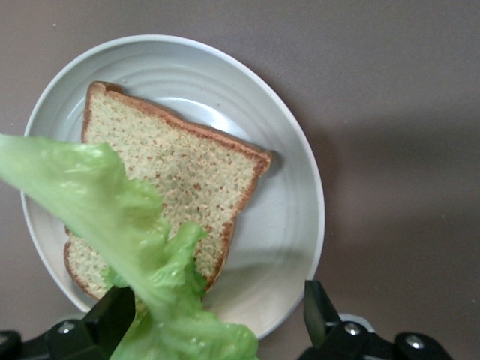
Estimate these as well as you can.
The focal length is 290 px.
In the gripper's camera frame, the direction toward the lettuce leaf at (142, 247) is up.
To bring the tool in line with the lettuce leaf at (142, 247), nudge it left.
